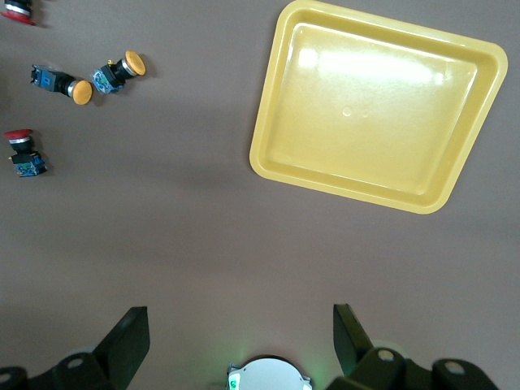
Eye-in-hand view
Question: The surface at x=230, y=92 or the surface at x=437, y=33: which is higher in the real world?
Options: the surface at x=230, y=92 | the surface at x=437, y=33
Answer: the surface at x=437, y=33

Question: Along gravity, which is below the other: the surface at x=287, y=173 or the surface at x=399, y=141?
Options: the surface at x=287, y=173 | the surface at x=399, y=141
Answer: the surface at x=399, y=141

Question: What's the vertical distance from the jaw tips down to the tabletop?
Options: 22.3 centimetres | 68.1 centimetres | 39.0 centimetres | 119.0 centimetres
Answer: 39.0 centimetres

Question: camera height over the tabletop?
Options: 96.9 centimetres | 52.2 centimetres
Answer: 52.2 centimetres

